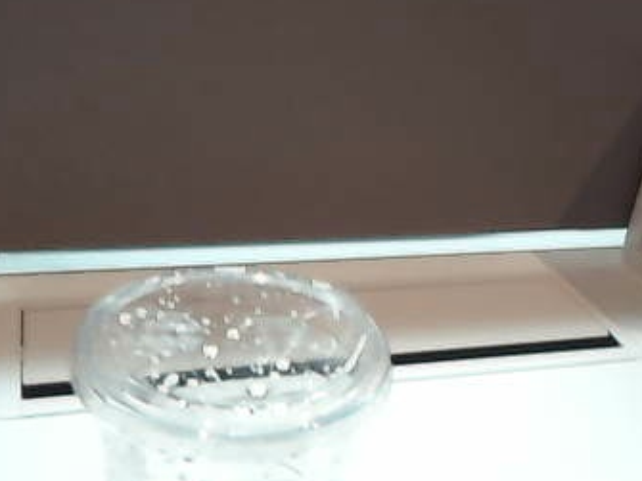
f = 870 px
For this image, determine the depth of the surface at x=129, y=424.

The camera is 233 millimeters from the surface at x=129, y=424.

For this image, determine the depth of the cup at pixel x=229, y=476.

The camera is 239 millimeters from the cup at pixel x=229, y=476.

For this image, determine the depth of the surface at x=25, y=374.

The camera is 489 millimeters from the surface at x=25, y=374.

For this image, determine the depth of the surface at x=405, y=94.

The camera is 578 millimeters from the surface at x=405, y=94.

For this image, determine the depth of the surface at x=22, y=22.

The camera is 498 millimeters from the surface at x=22, y=22.

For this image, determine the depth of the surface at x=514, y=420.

The camera is 496 millimeters from the surface at x=514, y=420.

